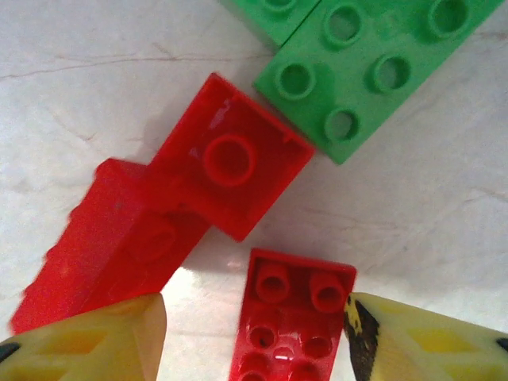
vertical error from the gripper axis to the red lego, wrist view: down: 0.7 cm
the red lego lateral offset relative to the gripper: right: 1.1 cm
the red lego camera depth: 9.8 cm
